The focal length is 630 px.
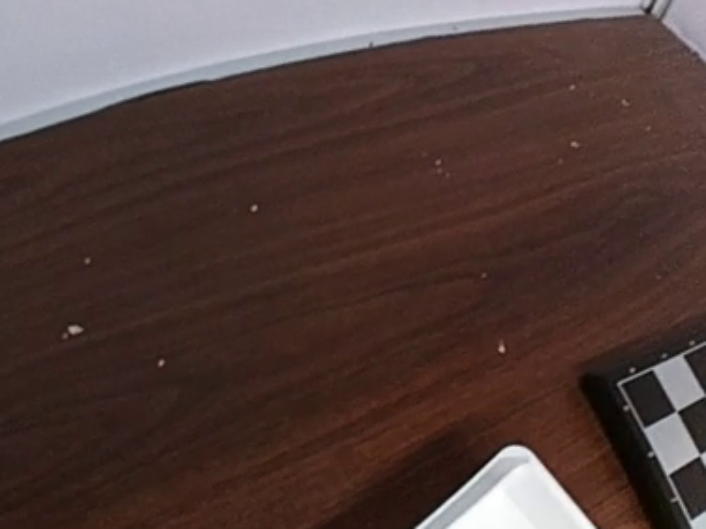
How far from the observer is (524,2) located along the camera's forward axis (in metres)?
0.637

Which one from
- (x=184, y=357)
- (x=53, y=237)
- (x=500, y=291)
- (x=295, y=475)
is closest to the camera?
(x=295, y=475)

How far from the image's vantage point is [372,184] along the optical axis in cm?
43.5

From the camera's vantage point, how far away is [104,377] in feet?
1.046

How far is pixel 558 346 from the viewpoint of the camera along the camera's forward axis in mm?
386

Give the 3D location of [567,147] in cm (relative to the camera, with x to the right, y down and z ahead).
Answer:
(18.0, -10.0, 50.6)

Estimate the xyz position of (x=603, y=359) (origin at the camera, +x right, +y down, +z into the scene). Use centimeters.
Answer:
(16.3, 5.9, 38.6)

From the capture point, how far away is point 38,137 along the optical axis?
0.411 m

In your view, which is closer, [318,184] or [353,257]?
[353,257]

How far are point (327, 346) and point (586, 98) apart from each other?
0.370m

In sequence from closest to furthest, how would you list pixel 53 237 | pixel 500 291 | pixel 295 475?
pixel 295 475 < pixel 53 237 < pixel 500 291

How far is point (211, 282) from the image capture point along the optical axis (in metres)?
0.366

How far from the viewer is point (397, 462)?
323 mm

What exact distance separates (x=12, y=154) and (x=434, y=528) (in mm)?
366

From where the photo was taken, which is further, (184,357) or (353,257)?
(353,257)

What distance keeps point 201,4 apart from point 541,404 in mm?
373

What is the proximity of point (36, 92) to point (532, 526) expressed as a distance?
0.445m

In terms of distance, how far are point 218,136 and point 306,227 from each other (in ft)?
0.333

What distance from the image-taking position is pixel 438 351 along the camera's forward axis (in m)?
0.367

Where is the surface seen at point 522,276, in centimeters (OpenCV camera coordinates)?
(11.4, 0.7, 41.3)

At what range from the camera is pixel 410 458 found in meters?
0.325

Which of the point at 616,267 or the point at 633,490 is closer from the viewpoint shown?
the point at 633,490

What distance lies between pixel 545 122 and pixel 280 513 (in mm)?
389
